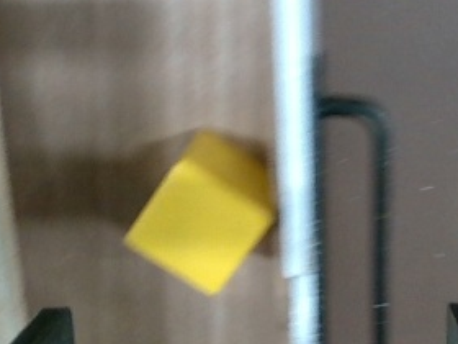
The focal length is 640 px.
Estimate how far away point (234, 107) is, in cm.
28.8
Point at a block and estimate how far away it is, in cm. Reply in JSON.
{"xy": [206, 217], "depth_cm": 25.8}
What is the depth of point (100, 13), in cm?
27.8
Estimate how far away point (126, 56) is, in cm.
28.2
